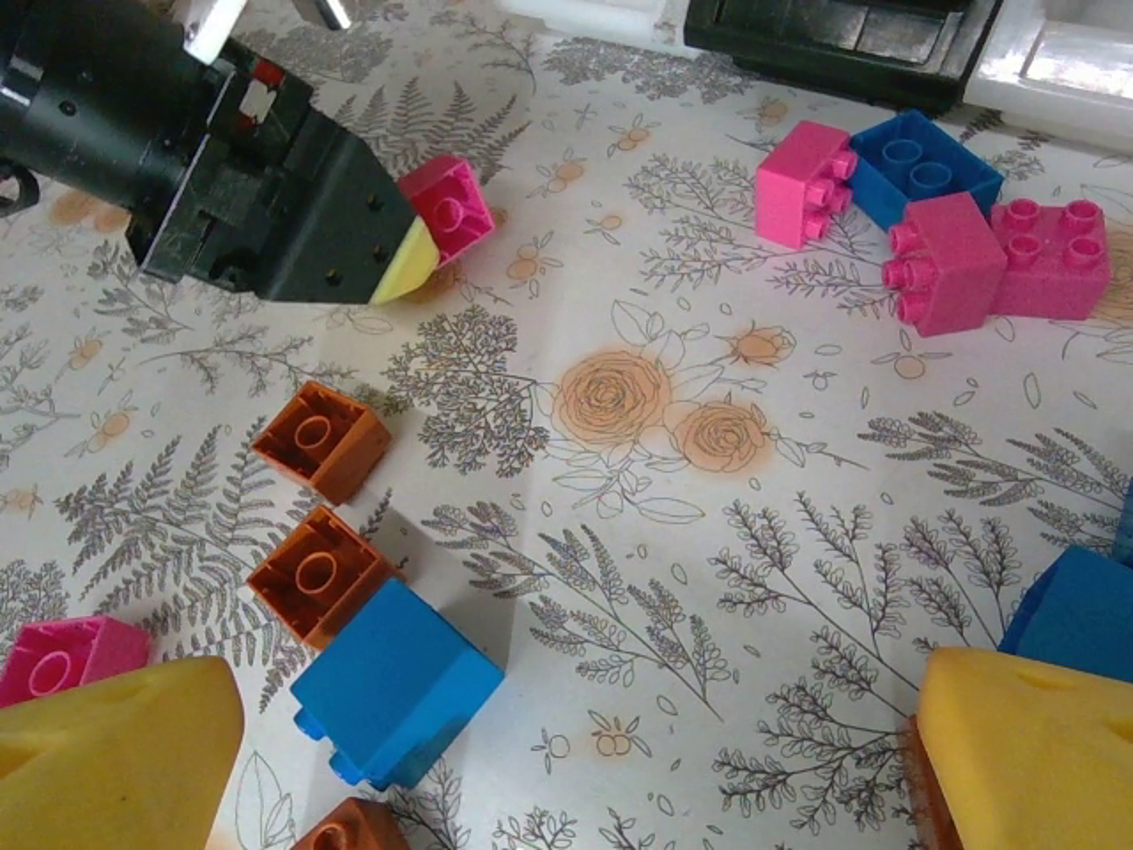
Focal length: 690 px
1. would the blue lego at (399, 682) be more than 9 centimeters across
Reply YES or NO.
NO.
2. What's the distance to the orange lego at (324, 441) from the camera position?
23.0 centimeters.
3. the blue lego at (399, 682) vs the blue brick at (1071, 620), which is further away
The blue lego.
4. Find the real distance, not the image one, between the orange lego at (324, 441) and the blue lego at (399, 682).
9.3 centimeters.
